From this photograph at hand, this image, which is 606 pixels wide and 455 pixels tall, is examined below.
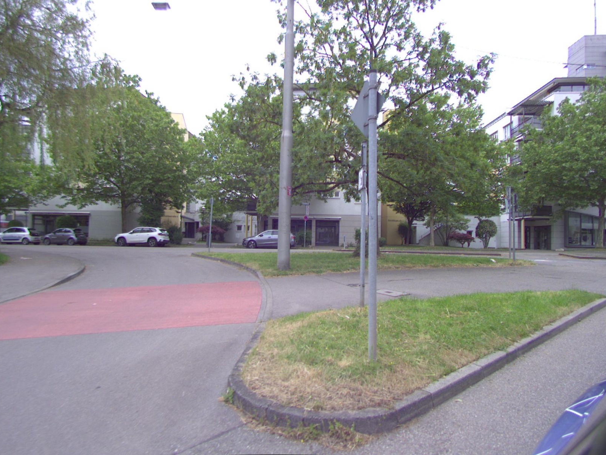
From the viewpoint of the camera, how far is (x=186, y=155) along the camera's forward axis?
31046 mm

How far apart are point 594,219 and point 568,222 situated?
100 inches

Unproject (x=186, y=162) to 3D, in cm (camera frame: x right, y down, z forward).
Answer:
(-984, -526, 3094)

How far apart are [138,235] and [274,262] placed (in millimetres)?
20798

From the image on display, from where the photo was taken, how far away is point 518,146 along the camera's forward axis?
34771 mm

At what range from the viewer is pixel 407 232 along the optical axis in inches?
1662

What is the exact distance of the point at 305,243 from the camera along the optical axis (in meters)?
32.6

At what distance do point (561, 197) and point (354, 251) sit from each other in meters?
28.6

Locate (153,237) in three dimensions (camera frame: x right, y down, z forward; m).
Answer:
(-12.32, 0.82, 30.17)

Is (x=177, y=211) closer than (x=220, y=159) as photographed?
No

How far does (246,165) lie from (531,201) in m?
24.2

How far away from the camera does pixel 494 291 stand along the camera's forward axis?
8722mm

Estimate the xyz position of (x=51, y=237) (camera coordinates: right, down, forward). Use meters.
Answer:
(-21.83, 0.85, 31.12)

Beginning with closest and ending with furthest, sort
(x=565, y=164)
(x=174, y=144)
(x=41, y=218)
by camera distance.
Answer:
1. (x=174, y=144)
2. (x=565, y=164)
3. (x=41, y=218)

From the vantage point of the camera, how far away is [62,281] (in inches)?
389

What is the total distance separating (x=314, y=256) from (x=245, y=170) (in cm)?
1492

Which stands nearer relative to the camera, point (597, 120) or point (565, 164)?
point (597, 120)

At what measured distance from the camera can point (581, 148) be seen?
28.0m

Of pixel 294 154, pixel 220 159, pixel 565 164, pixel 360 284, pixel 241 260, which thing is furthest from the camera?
pixel 565 164

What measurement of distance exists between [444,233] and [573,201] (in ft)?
46.9

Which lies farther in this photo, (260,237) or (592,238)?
(592,238)

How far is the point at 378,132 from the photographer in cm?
369

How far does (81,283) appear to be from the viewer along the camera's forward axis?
385 inches
